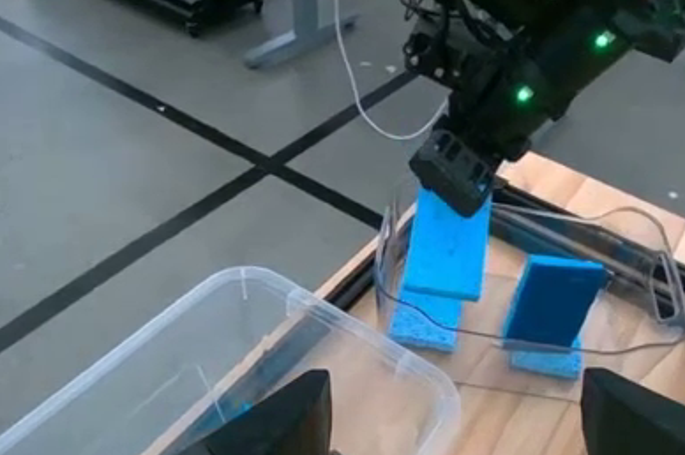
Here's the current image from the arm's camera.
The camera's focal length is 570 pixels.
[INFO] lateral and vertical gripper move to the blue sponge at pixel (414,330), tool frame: left by 0.7 cm; down by 15.2 cm
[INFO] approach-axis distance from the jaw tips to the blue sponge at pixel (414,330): 39.1 cm
